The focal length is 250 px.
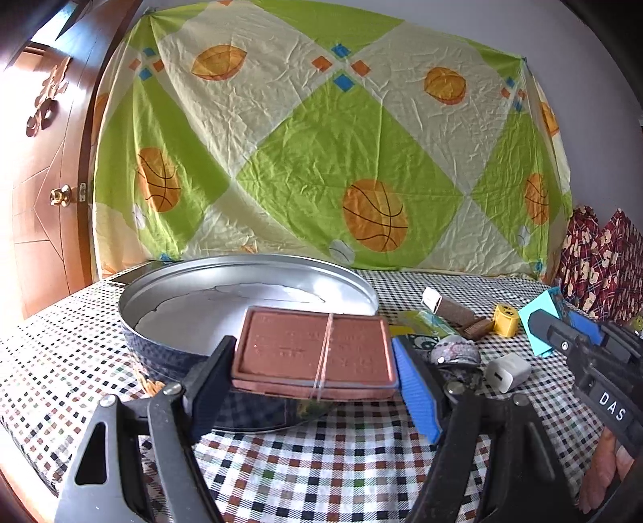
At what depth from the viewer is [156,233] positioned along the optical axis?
1.633ft

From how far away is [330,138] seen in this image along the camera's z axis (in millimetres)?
455

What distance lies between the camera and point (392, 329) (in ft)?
0.824

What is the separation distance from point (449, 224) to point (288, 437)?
0.558 meters

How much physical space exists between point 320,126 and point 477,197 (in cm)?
41.7

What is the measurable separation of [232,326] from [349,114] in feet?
1.538

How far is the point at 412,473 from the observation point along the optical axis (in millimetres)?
107

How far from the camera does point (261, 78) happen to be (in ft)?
1.334

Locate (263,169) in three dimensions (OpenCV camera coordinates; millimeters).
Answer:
(-107, -222, 475)

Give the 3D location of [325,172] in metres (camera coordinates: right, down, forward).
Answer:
(0.023, -0.212, 0.479)

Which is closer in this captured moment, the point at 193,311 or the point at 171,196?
the point at 193,311

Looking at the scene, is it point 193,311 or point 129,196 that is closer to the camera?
point 193,311

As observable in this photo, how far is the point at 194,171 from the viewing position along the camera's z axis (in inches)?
18.59

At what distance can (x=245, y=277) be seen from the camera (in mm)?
369

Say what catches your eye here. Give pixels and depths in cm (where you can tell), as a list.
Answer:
- round cookie tin (161, 350): 12.0 cm
- green packet (426, 324): 26.1 cm
- checkered cloth (322, 463): 12.0 cm
- brown comb (474, 328): 27.4 cm
- rubber band (325, 351)
- yellow block (507, 320): 26.7 cm

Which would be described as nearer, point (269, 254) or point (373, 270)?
point (269, 254)

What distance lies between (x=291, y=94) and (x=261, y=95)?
2.56 inches

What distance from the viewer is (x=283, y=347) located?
0.343ft
